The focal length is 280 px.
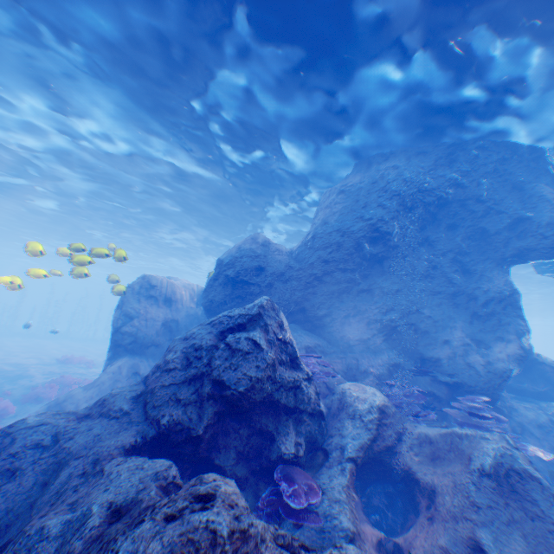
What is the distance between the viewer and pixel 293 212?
19172 mm

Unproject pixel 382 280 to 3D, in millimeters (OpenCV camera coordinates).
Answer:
(4102, 152, 10805)

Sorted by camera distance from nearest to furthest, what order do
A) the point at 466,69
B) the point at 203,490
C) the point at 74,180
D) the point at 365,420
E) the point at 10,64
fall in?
1. the point at 203,490
2. the point at 365,420
3. the point at 466,69
4. the point at 10,64
5. the point at 74,180

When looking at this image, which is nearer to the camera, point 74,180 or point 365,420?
point 365,420

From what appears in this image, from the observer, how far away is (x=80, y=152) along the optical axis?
49.6 ft

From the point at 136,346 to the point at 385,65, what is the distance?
13.6 m

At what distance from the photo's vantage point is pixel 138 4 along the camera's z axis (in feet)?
25.1

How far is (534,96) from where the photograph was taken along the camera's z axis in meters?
8.88

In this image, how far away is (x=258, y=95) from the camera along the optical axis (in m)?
10.1

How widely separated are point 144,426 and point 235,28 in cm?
1028

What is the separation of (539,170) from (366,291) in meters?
8.40

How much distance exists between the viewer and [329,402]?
23.6 ft

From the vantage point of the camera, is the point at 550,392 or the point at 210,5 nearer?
the point at 210,5

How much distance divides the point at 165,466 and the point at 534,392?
13731mm

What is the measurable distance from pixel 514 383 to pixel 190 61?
16919 mm

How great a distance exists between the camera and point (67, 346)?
33.5m

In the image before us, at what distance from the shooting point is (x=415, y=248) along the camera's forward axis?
11.0m

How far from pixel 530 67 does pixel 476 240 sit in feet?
18.3

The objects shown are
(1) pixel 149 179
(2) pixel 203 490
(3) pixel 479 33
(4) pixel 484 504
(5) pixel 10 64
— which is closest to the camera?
(2) pixel 203 490

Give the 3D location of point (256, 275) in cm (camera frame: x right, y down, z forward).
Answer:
(-80, -5, 1094)

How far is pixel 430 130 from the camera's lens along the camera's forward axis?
35.2 feet

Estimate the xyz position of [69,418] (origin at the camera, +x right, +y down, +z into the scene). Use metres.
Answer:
(-4.10, 2.80, 5.48)

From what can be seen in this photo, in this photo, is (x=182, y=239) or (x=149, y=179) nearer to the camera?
(x=149, y=179)
